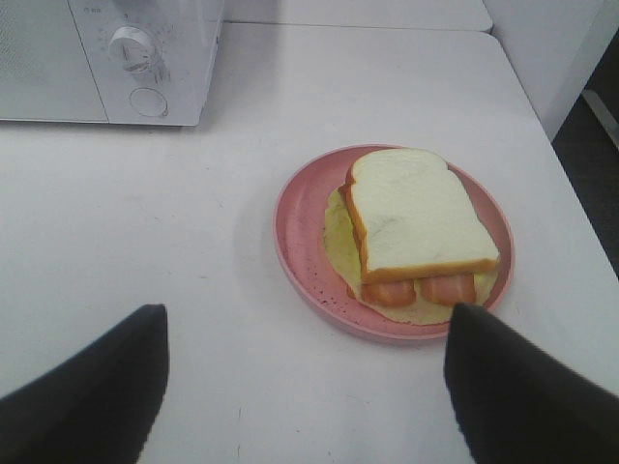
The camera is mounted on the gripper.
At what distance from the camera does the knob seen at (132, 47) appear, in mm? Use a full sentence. Along the camera's viewing axis, the knob seen at (132, 47) is 425 millimeters out.
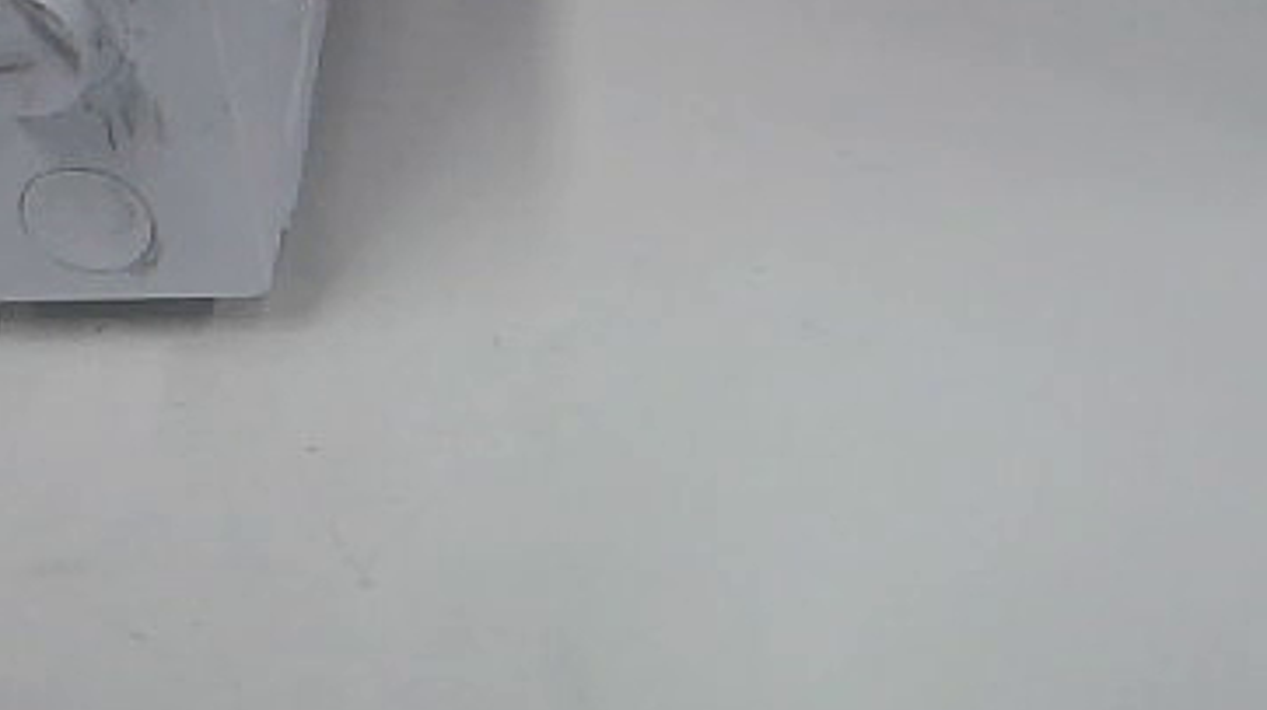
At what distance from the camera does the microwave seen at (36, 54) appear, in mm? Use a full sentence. Along the camera's viewing axis, the microwave seen at (36, 54) is 429 millimeters out.
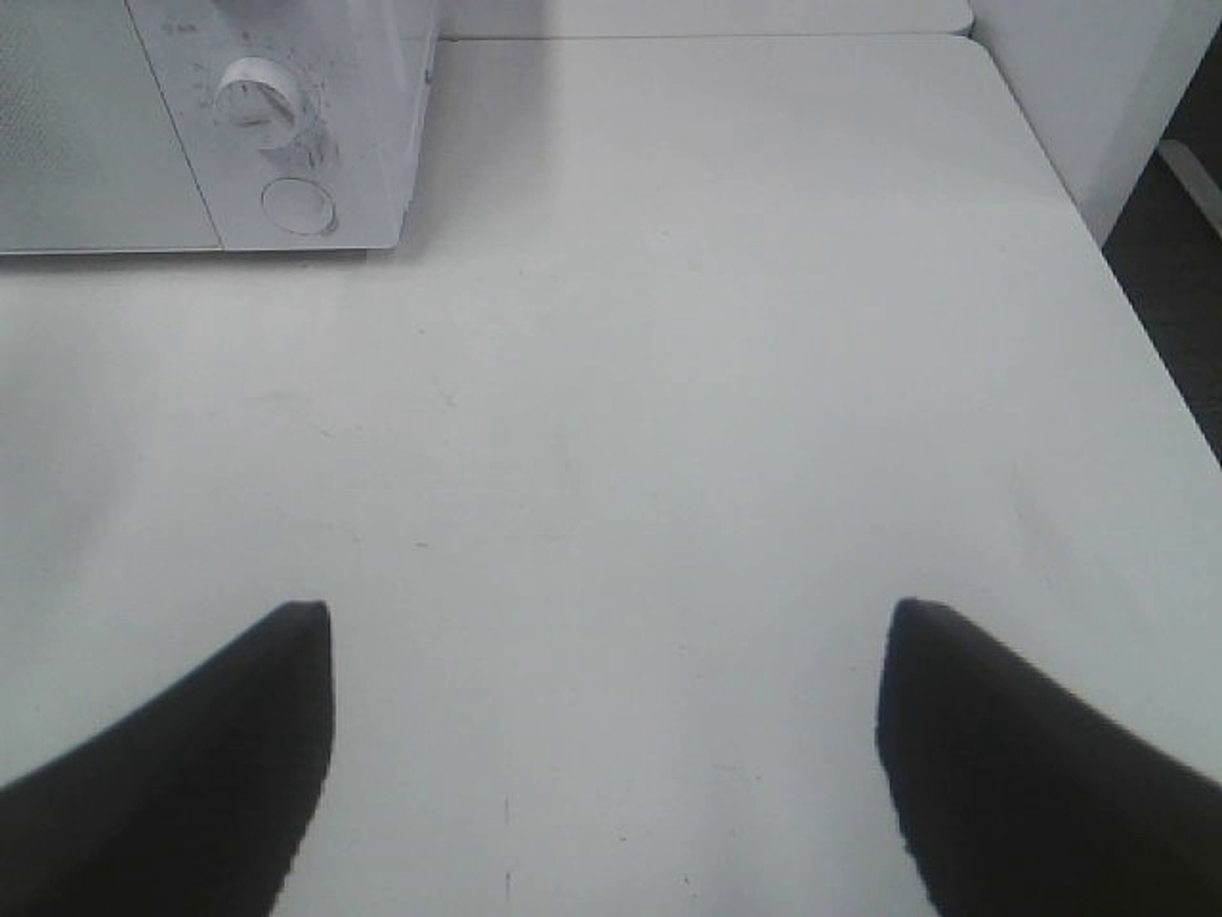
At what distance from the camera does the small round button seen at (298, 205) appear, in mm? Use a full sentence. Along the camera's viewing axis, the small round button seen at (298, 205) is 488 millimeters out.
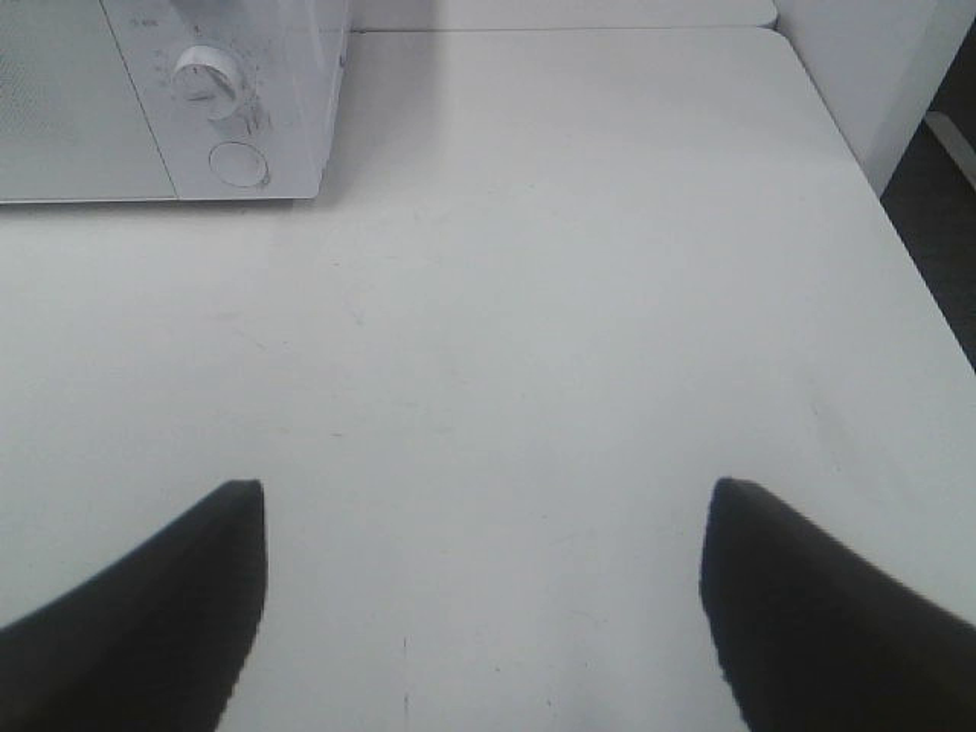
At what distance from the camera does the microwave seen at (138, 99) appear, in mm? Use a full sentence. Along the camera's viewing axis, the microwave seen at (138, 99) is 451 millimeters out.
